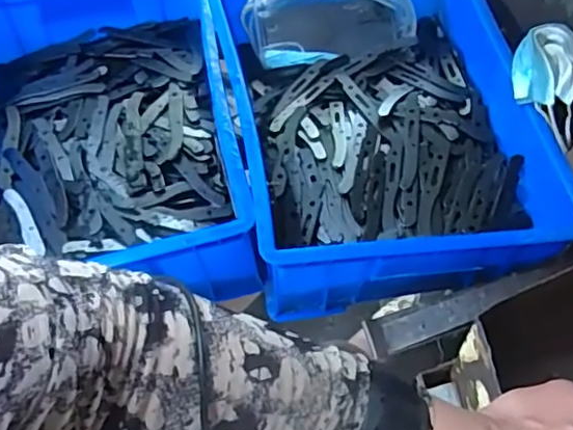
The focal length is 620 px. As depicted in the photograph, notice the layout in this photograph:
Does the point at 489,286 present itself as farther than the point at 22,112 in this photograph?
No

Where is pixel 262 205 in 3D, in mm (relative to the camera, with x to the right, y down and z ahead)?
(-21, -9, 568)

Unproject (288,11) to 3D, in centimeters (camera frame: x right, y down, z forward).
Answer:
(0.3, -24.7, 75.0)

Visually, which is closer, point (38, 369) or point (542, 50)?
point (38, 369)

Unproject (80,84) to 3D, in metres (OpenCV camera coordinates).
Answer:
(-0.245, -0.156, 0.754)

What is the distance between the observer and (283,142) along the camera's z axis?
2.289 feet

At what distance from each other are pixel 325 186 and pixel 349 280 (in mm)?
119

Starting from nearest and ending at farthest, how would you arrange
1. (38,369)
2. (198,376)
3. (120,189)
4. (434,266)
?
(38,369) → (198,376) → (434,266) → (120,189)

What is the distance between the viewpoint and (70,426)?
10.81 inches

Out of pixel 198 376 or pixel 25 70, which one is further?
pixel 25 70

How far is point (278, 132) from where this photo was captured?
70.5 centimetres

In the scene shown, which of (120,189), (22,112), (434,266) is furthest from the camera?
(22,112)

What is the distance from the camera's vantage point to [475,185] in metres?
0.653

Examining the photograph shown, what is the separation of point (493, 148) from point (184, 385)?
1.628 ft

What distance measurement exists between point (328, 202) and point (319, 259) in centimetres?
13.2

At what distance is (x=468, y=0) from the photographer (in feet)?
2.400

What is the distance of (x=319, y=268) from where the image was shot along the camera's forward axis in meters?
0.550

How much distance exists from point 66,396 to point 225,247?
311 millimetres

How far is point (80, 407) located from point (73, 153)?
47.7 cm

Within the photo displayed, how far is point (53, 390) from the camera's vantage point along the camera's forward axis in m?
0.254

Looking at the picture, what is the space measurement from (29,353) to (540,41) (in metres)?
0.535

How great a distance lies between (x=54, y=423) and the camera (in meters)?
0.264

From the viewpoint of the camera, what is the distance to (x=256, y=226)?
1.801 feet
